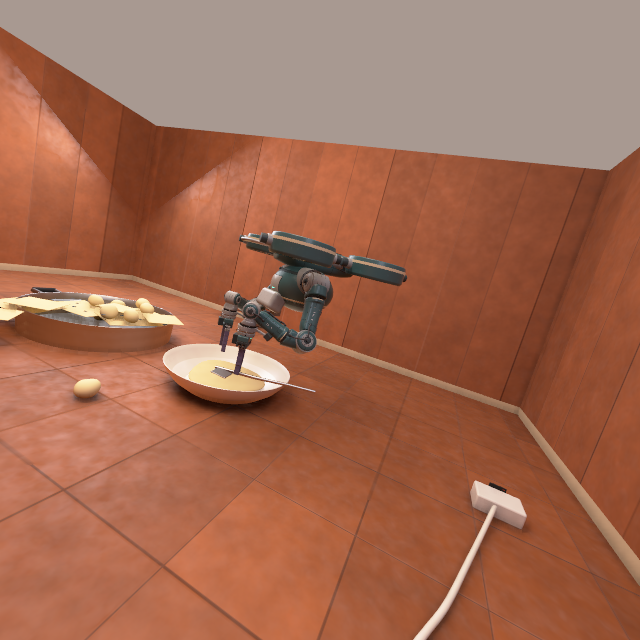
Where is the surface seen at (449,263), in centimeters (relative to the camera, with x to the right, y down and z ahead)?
(106.3, -46.4, 249.6)

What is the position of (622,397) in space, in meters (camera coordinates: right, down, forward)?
(1.258, 0.322, 1.265)

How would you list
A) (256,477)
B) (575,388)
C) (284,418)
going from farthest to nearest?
(575,388) → (284,418) → (256,477)

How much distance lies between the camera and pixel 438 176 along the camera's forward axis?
2.495 metres

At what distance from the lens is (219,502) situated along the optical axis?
32.94 inches

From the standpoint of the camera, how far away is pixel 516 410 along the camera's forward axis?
2.374 meters

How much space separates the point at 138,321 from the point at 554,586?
217.9 cm

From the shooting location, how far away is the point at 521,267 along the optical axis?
91.18 inches

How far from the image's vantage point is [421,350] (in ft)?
8.560

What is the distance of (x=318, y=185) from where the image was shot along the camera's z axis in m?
2.874

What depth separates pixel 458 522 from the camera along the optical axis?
1.002 m

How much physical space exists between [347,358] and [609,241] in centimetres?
191.5

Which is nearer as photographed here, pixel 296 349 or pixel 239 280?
pixel 296 349

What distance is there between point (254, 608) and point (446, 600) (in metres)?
0.445

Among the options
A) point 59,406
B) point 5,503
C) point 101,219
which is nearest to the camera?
point 5,503

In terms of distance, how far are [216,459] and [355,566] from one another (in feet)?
1.701

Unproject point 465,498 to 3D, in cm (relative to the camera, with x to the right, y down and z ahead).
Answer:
(54.5, 66.9, 114.1)

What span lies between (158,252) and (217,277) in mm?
926

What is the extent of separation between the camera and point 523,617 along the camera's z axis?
734 millimetres

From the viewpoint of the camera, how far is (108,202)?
3331 mm

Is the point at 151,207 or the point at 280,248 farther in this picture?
the point at 151,207

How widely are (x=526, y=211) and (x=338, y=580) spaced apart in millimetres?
2607

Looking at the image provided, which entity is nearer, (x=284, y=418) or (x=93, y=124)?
(x=284, y=418)
